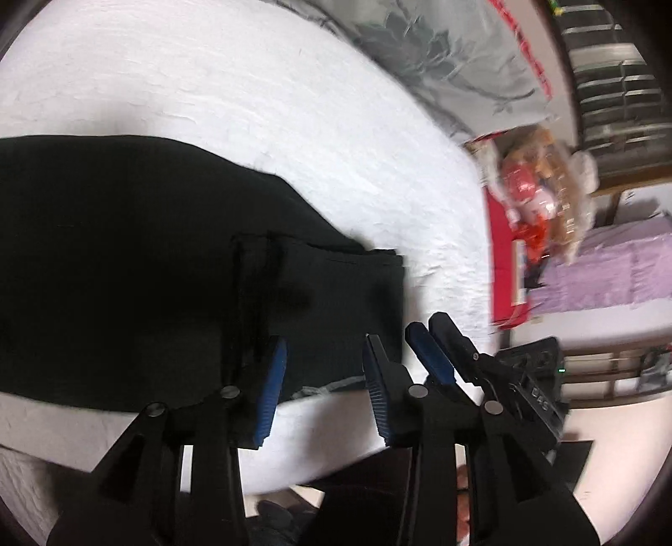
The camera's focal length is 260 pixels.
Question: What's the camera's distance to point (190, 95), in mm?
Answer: 136mm

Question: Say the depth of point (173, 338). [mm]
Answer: 116mm

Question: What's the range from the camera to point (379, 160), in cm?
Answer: 27cm

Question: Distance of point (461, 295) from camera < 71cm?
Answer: Yes

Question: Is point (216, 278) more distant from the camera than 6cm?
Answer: Yes

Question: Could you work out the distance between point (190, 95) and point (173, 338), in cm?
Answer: 17cm

